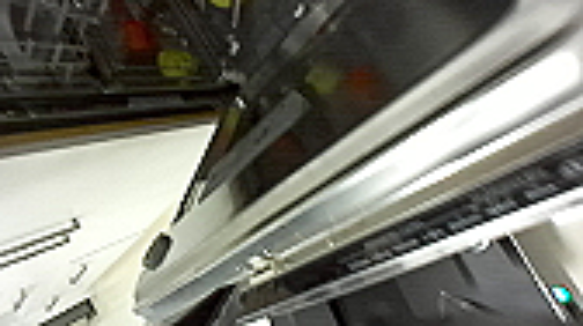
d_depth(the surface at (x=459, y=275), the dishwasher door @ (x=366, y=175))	38.1cm.
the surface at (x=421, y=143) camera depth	15.4cm.
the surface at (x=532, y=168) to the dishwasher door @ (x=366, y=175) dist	9.3cm.
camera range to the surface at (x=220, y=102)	75.0cm.
